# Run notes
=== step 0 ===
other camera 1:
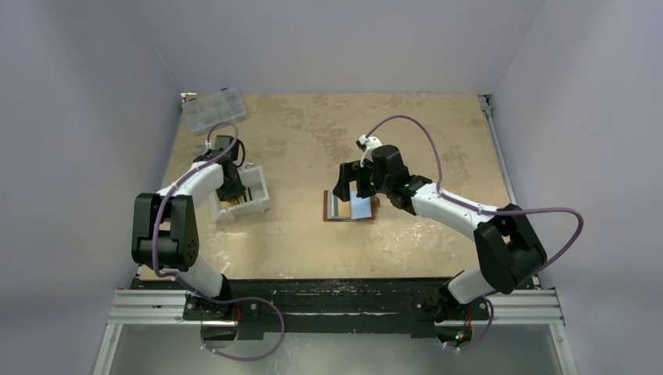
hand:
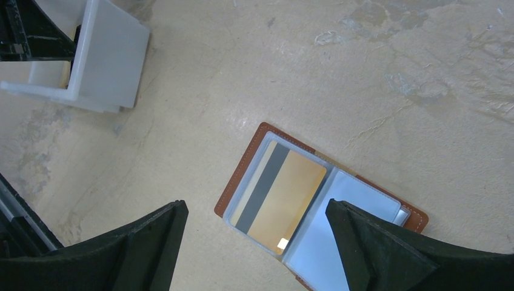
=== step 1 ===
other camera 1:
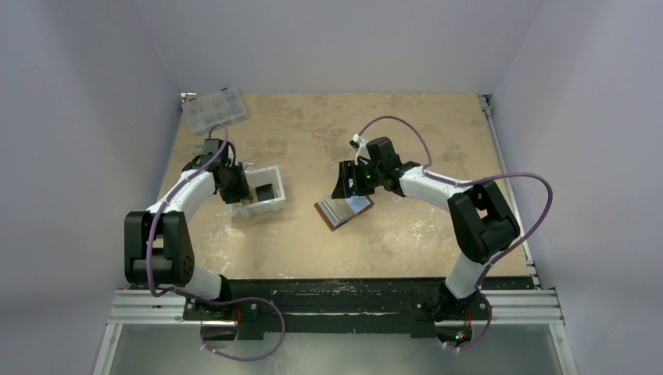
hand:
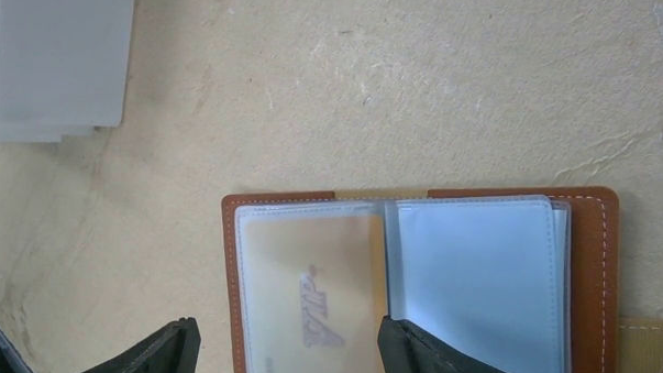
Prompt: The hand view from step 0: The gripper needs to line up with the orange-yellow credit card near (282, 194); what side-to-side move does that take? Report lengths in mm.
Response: 19 millimetres to the right

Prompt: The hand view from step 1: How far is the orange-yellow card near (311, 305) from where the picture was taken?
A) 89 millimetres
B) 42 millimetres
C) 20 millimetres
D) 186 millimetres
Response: D

